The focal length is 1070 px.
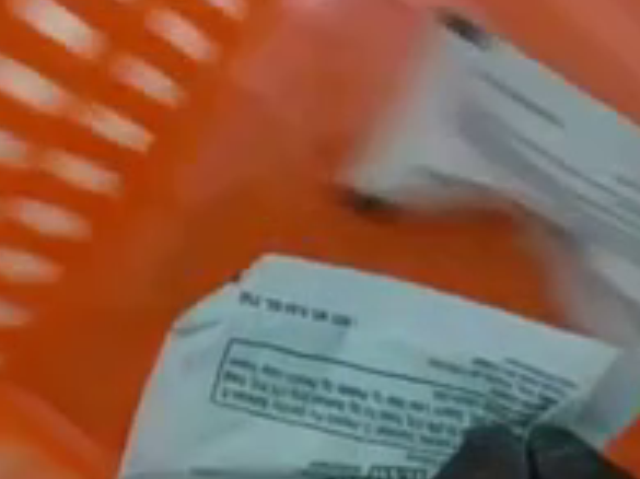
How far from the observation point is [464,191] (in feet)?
0.468

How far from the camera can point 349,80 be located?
0.482ft

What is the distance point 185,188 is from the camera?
0.149m

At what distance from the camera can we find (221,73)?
0.147 metres

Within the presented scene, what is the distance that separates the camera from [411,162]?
142mm

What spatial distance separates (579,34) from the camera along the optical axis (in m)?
0.145

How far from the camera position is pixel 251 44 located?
14.8 cm

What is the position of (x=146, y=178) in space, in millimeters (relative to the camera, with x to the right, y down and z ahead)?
(-23, -8, 147)

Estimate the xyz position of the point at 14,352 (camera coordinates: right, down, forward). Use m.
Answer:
(-0.041, 0.016, 0.148)

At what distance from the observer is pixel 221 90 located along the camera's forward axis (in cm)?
14.8

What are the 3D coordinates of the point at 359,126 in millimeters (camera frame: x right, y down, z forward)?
(6, -15, 147)

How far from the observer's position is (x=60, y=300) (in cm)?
14.8
